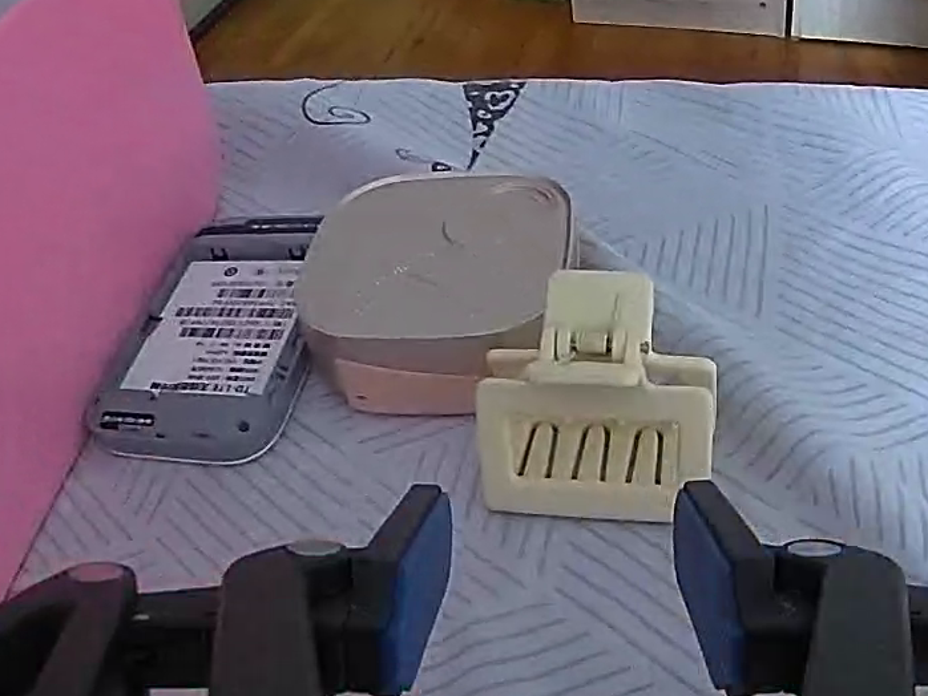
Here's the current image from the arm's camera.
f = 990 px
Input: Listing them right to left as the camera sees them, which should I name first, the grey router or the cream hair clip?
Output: the cream hair clip
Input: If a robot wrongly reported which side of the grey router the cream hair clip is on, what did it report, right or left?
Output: left
